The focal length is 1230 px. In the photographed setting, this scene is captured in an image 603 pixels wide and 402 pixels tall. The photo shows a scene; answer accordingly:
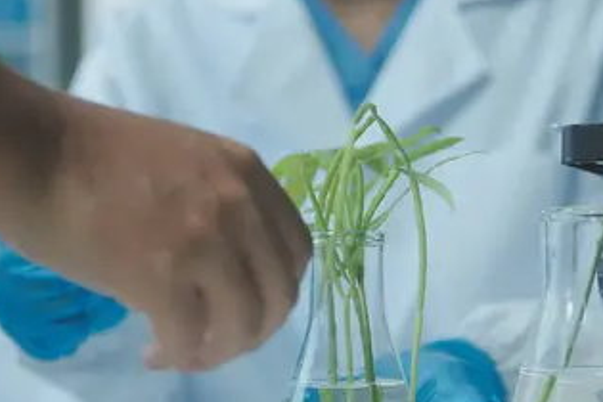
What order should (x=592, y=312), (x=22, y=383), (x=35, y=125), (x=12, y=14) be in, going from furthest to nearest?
(x=12, y=14)
(x=22, y=383)
(x=592, y=312)
(x=35, y=125)

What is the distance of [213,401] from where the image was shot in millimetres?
1307

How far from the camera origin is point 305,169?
2.39ft

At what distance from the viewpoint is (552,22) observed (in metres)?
1.37

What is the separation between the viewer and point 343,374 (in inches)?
26.9

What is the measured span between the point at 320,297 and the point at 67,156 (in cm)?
19

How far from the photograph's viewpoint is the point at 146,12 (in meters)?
1.42

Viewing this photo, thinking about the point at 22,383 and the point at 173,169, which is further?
the point at 22,383

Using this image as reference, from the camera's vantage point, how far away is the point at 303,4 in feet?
4.59

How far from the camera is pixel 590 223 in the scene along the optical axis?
651 mm

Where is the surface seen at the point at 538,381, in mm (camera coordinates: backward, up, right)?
(-644, -96, 126)

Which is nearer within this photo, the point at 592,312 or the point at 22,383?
the point at 592,312

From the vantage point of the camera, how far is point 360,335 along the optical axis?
69cm

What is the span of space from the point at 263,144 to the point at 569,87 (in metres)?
0.34

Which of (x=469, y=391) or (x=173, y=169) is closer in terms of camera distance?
(x=173, y=169)

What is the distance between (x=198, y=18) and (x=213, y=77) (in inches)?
3.2

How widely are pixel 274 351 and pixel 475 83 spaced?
361mm

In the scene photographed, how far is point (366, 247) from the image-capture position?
0.69 m

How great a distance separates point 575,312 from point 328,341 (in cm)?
14

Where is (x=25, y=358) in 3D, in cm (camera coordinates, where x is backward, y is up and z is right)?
(-118, -15, -26)

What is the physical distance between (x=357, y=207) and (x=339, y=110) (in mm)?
635

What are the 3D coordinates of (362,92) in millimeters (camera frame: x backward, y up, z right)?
(-1364, 119, 68)

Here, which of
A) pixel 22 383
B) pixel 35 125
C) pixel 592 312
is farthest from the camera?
pixel 22 383
